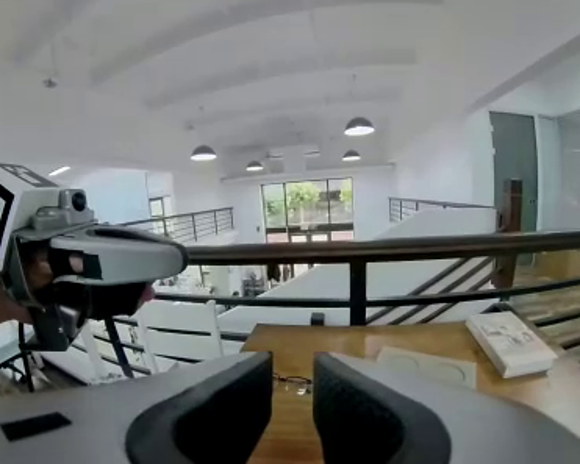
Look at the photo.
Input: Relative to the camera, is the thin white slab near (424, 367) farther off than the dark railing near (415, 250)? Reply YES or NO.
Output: NO.
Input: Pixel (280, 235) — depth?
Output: Approx. 730.0 centimetres.
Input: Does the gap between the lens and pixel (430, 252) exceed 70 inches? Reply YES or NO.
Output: NO.
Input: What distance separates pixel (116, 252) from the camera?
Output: Approx. 15.1 centimetres.
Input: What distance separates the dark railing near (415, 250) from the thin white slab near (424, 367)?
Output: Approx. 41.0 centimetres.
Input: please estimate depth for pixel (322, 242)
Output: Approx. 85.3 centimetres.
